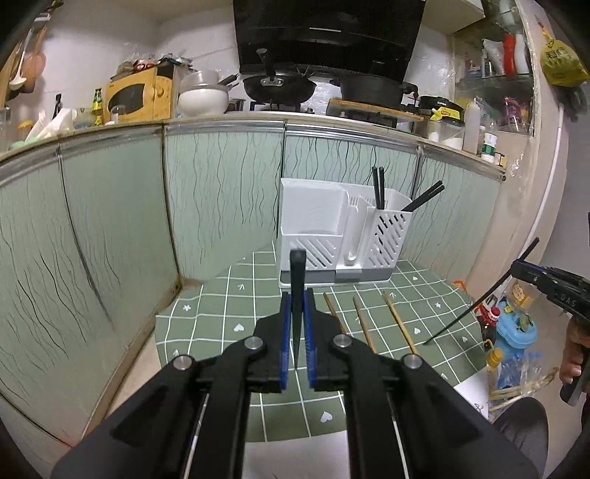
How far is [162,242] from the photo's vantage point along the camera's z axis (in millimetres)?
800

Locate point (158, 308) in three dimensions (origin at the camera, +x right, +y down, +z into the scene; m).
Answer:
(-0.561, 0.267, 0.789)

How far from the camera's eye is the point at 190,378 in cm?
5.8

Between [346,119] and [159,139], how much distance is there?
65.5 centimetres

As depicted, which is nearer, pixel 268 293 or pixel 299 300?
pixel 299 300

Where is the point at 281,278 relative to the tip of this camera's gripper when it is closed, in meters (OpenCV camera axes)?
(-0.023, 0.027, 0.276)

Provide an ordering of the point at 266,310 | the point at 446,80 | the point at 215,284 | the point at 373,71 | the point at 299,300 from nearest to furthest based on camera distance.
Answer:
the point at 299,300 < the point at 266,310 < the point at 215,284 < the point at 373,71 < the point at 446,80

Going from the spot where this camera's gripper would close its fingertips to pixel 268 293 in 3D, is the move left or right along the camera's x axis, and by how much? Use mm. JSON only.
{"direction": "left", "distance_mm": 47}

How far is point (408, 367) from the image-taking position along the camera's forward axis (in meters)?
0.06

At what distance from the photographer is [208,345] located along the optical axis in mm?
280

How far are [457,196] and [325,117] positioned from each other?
548 millimetres

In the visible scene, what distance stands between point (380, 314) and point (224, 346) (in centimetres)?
26.5

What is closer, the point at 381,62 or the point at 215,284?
the point at 215,284

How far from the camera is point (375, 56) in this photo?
0.80 metres

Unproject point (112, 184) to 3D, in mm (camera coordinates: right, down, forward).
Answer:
(-519, -171, 474)

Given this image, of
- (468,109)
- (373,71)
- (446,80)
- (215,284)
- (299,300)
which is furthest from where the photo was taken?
(446,80)

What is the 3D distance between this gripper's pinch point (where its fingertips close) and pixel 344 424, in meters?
0.20

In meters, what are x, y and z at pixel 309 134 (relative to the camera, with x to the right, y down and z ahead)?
(0.046, -0.341, 0.646)

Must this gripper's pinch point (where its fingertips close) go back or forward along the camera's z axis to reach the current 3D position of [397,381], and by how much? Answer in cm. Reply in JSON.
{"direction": "back", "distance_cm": 6.9}

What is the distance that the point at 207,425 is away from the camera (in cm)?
4.1

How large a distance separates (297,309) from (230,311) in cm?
26.9

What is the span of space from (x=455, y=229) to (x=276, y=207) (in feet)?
2.28

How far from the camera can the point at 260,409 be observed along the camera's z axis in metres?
0.21

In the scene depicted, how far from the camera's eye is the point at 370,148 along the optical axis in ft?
2.12

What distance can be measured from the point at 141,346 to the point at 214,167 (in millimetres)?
724

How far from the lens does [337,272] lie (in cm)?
41.2

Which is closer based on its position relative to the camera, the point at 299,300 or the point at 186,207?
the point at 299,300
